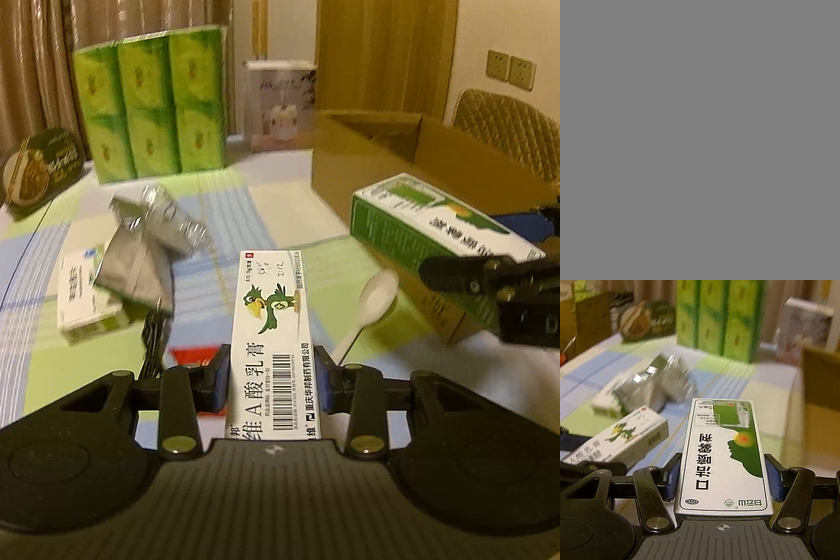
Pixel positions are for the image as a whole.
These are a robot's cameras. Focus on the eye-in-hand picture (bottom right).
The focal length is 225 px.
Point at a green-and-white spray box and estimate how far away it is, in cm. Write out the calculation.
Position in the image: (724, 452)
Opposite edges: (682, 457), (764, 459)
Span in the image = sqrt((764 - 682)^2 + (459 - 457)^2) = 82 px
Physical span: about 4.8 cm
Depth = focal length * physical span / span in the image = 225 * 4.8 / 82 = 13.2 cm
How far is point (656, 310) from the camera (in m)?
0.658
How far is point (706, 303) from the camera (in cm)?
55.6
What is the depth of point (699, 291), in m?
0.543
